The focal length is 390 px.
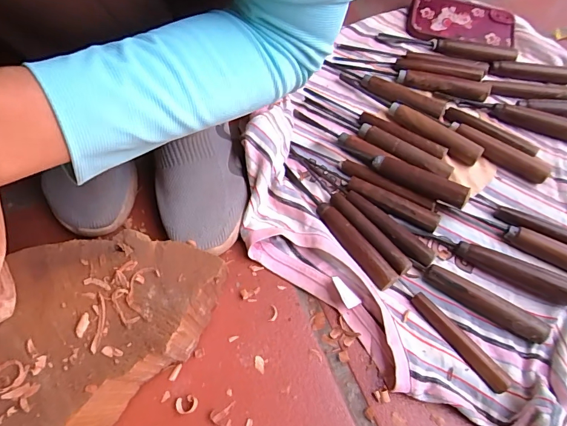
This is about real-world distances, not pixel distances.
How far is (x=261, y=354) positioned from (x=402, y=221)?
0.193 m

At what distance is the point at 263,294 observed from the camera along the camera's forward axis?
37.6 centimetres

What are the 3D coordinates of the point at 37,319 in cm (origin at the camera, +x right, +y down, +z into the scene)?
(-17.9, 7.8, 29.3)

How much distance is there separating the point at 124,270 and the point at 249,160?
0.161 meters

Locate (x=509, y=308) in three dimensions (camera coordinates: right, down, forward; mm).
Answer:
(211, 89, 354)

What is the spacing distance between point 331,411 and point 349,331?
70mm

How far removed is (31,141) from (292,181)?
27.8 centimetres

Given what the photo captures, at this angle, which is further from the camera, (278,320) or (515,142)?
(515,142)

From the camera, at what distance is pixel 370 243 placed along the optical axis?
0.381m

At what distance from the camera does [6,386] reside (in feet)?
0.882

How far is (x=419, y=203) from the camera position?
0.410m

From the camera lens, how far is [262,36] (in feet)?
0.805

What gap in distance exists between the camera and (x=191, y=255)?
0.319 metres

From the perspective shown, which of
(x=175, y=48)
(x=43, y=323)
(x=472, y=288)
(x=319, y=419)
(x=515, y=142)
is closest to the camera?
(x=175, y=48)

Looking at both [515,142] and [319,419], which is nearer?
[319,419]

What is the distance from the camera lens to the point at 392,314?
0.352m

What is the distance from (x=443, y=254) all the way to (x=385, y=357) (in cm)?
12.5

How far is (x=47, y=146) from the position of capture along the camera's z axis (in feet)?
0.610

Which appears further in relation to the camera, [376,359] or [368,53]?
[368,53]

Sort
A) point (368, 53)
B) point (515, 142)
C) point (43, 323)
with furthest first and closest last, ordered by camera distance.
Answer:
1. point (368, 53)
2. point (515, 142)
3. point (43, 323)

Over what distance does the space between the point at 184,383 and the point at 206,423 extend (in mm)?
38

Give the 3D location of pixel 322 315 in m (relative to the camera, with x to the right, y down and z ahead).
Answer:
(0.038, 0.097, 0.368)

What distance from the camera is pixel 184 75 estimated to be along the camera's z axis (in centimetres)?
22.1
